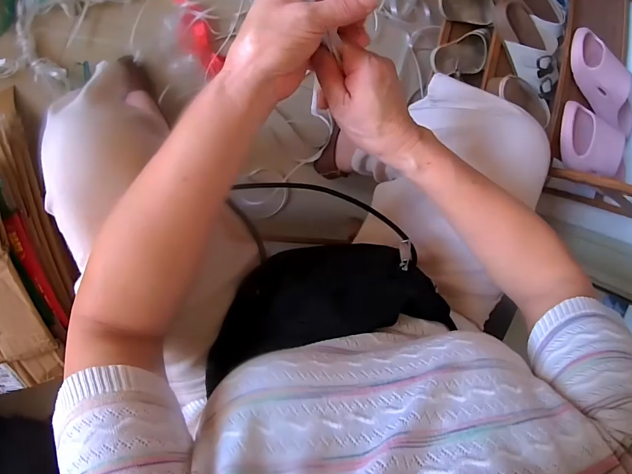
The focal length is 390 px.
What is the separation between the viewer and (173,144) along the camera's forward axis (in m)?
0.231

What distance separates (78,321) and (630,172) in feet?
2.687

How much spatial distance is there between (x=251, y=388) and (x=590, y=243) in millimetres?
668

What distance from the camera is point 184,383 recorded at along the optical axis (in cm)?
32.8

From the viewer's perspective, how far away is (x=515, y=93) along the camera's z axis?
0.587m

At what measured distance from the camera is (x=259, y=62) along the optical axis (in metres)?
0.218

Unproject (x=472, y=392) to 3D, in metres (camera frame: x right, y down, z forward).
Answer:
(0.095, 0.097, 0.209)

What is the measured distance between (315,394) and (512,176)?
0.335 metres

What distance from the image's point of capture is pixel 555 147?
467 millimetres

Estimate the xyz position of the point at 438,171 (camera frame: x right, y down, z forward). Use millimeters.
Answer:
(95, -49, 284)

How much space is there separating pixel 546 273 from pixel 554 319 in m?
0.046

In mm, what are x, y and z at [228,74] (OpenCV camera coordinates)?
(-55, -101, 223)

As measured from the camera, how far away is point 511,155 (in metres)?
0.396

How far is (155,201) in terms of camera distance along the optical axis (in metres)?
0.230

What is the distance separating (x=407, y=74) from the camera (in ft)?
2.543

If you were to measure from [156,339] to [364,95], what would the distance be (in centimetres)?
23.3

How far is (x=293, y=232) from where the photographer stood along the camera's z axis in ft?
2.880

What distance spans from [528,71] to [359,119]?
1.768ft
